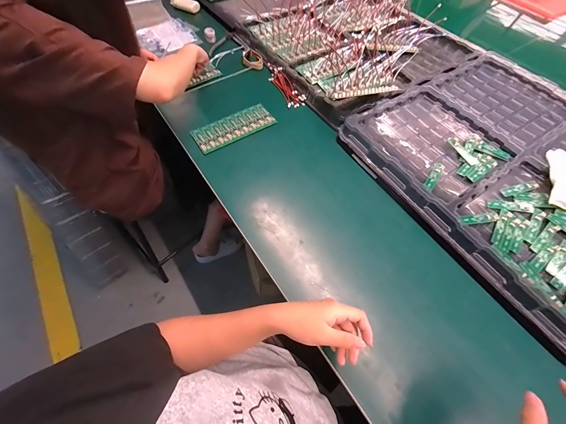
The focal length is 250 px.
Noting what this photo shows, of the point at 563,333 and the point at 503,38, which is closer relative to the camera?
the point at 563,333

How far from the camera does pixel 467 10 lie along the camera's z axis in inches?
47.08

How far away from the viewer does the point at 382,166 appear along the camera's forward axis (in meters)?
0.52

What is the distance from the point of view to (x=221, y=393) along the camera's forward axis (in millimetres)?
237

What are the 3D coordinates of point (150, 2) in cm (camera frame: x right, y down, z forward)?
(-41.4, -65.8, 79.6)

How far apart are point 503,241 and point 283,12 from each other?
84.1cm

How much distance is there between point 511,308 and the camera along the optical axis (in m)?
0.42

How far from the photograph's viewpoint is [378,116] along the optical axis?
595 mm

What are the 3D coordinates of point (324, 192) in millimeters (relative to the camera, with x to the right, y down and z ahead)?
(87, -41, 537)

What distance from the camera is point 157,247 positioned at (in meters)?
0.98

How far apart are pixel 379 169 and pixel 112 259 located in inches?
42.06

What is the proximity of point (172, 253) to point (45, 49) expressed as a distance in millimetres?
777

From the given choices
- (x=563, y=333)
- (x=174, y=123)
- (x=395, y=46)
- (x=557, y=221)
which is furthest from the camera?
(x=395, y=46)

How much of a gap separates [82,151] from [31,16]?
241 mm

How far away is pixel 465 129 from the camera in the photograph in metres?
0.59

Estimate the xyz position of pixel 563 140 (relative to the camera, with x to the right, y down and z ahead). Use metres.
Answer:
(0.629, -0.160, 0.570)

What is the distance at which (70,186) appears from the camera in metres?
0.64

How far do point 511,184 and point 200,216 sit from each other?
946mm

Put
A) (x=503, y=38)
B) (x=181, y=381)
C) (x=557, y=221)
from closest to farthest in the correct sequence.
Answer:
(x=181, y=381), (x=557, y=221), (x=503, y=38)

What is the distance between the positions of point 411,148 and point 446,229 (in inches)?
7.82

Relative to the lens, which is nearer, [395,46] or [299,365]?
[299,365]

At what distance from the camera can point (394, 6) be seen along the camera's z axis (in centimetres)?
82.1

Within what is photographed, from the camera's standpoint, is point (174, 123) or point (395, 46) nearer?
point (174, 123)
